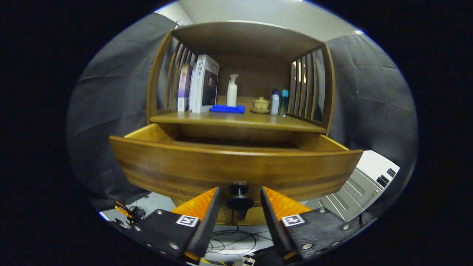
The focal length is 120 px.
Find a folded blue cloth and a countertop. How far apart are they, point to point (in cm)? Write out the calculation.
Folded blue cloth: at (227, 109), depth ≈ 48.3 cm
Countertop: at (236, 120), depth ≈ 32.1 cm
Offset in the image plane ≈ 9.1 cm
Depth offset = 48.3 − 32.1 = 16.2 cm
Distance = √(offset in the image plane² + depth offset²) = √(9.1² + 16.2²) = 18.6 cm
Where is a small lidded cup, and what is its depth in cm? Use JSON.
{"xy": [261, 105], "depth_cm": 50.5}
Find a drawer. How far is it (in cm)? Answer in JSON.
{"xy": [236, 168], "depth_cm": 15.4}
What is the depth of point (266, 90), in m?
0.60
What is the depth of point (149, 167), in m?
0.16
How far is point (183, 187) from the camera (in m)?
0.17
